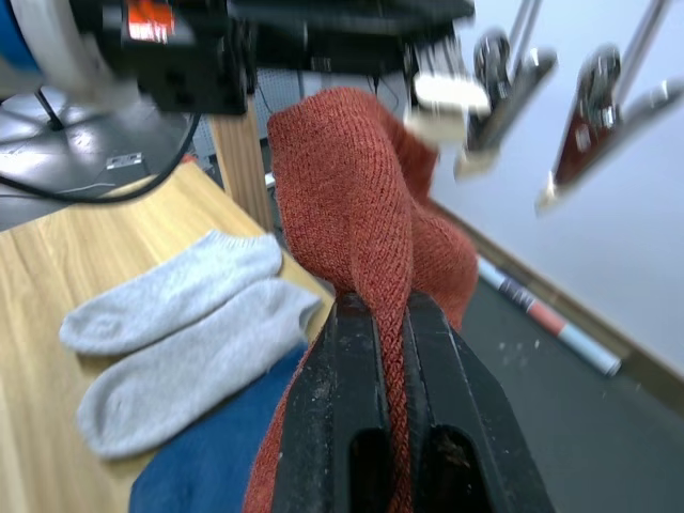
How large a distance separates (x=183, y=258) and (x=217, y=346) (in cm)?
11.6

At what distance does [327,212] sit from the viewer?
103mm

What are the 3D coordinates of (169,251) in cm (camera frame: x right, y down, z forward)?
(-17.7, 0.0, 42.8)

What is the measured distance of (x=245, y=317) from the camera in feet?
1.150

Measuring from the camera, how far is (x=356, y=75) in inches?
6.22

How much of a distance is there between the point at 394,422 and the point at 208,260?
0.367 m

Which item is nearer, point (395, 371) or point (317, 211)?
point (395, 371)

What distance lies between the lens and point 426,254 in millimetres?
105

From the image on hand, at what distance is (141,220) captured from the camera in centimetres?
46.6

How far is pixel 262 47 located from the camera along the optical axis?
142 mm

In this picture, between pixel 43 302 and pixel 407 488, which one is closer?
pixel 407 488

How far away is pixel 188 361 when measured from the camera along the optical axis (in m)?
0.324

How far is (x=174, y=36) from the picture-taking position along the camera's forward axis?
0.126 metres

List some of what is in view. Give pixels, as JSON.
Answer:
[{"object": "clips", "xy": [502, 70]}]

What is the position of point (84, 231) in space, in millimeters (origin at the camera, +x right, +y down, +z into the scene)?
(-281, -23, 453)

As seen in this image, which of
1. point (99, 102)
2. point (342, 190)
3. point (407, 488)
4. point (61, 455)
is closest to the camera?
point (407, 488)

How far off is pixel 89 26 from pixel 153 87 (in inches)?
0.94

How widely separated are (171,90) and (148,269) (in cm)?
30.8
